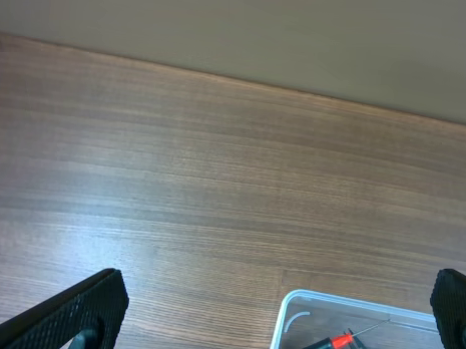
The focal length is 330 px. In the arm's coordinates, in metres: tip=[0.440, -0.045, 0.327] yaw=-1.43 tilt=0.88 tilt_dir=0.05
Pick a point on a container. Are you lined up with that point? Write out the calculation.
Container: pixel (316, 318)
Going straight down, the gripper lands at: (249, 305)
Error right in the picture ≈ 0.083 m
Error up in the picture ≈ -0.014 m
Picture right, in the arm's axes = (cos(yaw), sin(yaw)) = (cos(-1.43), sin(-1.43)) = (0.140, -0.990)
Picture up, in the arm's axes = (-sin(yaw), cos(yaw)) = (0.990, 0.140)
Move = error right × picture right + error up × picture up = 0.083 × (0.140, -0.990) + (-0.014) × (0.990, 0.140) = (-0.002, -0.084) m
New position = tip + move = (0.440, -0.045) + (-0.002, -0.084) = (0.438, -0.129) m
Length of the move = √((-0.002)² + (-0.084)²) = 0.084 m
Lined up (within 0.02 m)? 0.084 ≥ 0.02, so no
